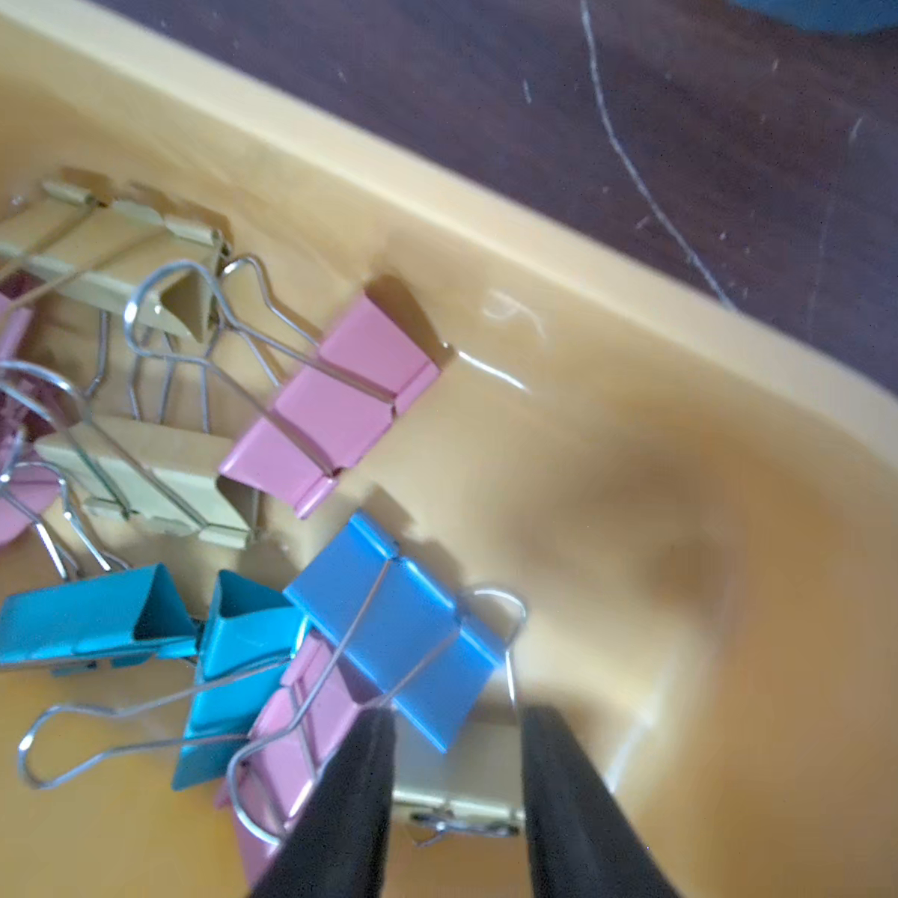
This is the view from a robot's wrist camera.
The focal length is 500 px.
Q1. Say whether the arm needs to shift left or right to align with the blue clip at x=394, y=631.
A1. Going by the photo, left.

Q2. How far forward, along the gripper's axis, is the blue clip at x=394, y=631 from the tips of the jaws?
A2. Around 3.2cm forward.

